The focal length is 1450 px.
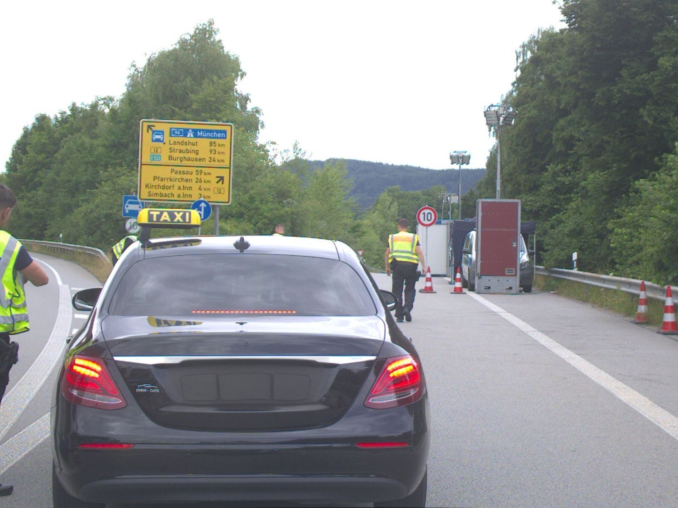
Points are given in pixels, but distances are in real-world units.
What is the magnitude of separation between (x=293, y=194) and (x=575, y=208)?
43.1 ft

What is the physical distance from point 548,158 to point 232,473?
55142 millimetres

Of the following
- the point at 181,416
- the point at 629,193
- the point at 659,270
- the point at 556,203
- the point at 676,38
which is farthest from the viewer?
the point at 556,203

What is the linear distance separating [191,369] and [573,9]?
3884 centimetres

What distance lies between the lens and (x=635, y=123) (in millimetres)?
42505

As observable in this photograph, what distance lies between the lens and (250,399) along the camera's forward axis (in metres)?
6.34

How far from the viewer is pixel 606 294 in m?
35.7

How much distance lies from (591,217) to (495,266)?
28.7ft

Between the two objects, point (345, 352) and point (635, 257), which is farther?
point (635, 257)

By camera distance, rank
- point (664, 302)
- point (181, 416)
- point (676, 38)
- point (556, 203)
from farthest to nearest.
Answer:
point (556, 203) → point (676, 38) → point (664, 302) → point (181, 416)

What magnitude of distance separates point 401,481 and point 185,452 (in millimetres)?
978

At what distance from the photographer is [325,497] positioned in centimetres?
623

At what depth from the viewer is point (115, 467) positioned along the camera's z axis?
6.22 m

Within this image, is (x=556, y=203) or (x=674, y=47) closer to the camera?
(x=674, y=47)

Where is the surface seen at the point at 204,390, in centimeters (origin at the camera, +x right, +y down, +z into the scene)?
(-59, 60, 643)

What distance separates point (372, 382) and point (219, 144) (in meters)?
45.9

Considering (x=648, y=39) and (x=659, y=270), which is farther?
(x=648, y=39)

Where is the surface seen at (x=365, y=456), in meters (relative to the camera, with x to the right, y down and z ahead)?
(0.12, 0.88, 6.33)

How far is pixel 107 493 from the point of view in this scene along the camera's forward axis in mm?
6259

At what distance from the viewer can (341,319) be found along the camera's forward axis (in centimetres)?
638

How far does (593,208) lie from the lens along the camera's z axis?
55.1 metres

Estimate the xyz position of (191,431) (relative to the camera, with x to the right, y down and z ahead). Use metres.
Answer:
(-0.64, 0.77, 6.29)

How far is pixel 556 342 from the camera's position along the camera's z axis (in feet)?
68.6
